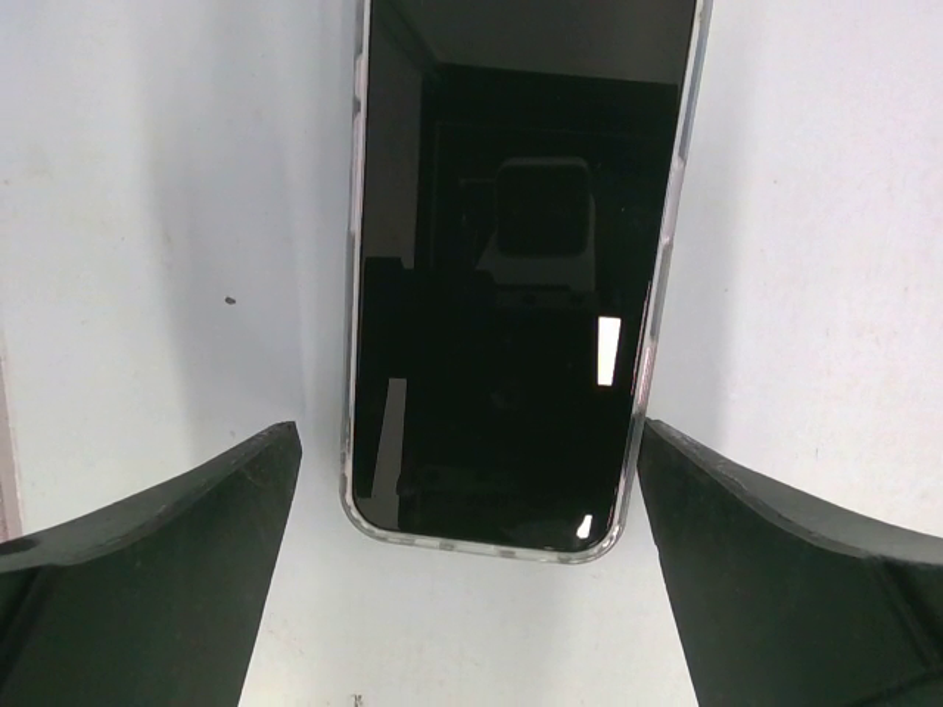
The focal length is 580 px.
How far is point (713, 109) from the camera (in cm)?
13.2
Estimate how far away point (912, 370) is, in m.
0.142
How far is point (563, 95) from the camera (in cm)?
12.3
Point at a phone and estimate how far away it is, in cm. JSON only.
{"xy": [522, 125], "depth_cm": 12.5}
